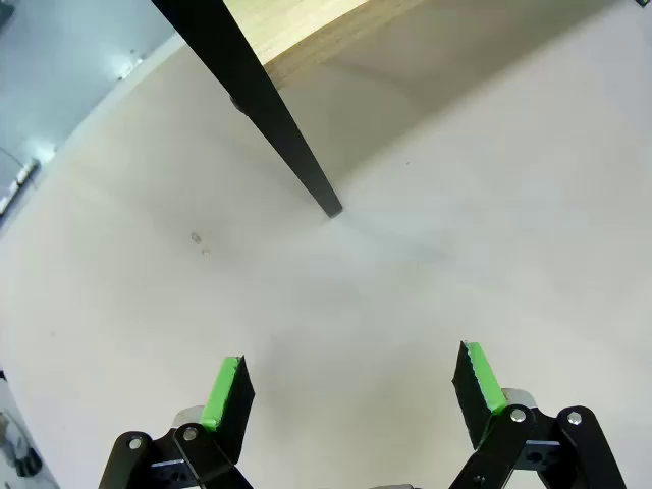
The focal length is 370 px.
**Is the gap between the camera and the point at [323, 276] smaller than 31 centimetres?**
yes

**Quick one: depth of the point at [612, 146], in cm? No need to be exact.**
21 centimetres

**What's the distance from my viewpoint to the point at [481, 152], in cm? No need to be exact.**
22 centimetres

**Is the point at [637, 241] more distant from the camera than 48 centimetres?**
no

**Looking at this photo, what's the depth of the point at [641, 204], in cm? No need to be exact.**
21 centimetres

